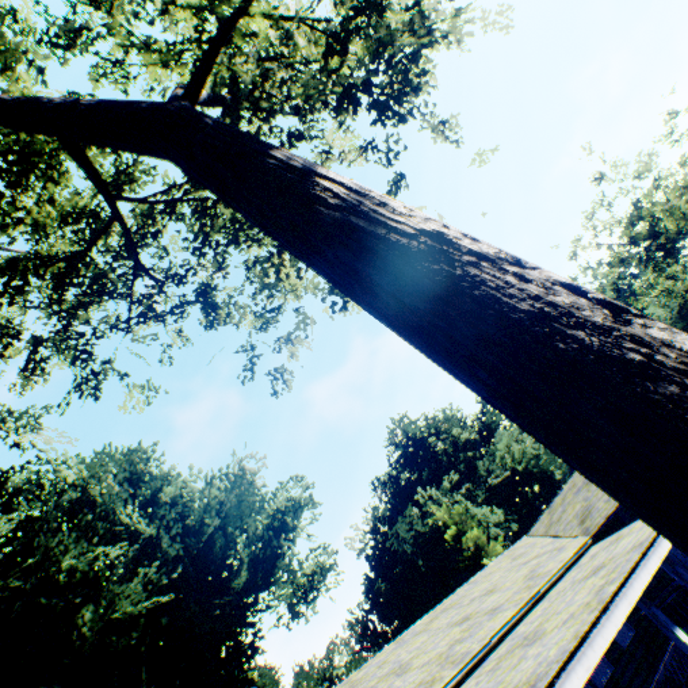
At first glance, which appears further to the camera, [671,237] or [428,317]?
[671,237]

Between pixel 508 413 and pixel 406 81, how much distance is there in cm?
640

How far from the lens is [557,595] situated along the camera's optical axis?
38.6 feet

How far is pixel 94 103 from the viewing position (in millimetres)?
4226

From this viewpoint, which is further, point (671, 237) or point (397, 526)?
point (397, 526)

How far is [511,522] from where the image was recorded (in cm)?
4450

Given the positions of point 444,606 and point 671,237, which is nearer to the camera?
point 444,606

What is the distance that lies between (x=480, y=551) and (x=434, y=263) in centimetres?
4360

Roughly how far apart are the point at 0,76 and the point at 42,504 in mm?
33730

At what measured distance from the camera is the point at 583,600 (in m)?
9.42

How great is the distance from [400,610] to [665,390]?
54.8 m

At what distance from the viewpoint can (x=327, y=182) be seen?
2179 mm

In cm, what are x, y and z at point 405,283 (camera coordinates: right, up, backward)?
(25, 25, -171)

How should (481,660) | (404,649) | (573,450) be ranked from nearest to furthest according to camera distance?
(573,450)
(481,660)
(404,649)

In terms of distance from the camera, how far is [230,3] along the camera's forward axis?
5.22 meters

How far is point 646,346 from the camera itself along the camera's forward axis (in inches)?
46.9

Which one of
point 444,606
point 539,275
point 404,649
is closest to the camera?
point 539,275

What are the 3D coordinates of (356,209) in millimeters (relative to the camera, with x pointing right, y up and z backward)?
(65, 632, -1961)

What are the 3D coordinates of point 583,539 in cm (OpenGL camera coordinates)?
(843, -677, -1537)

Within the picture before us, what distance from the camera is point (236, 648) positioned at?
1625 inches

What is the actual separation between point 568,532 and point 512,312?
1970 centimetres

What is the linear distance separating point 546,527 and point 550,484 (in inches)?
1324

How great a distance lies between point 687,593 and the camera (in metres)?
14.7
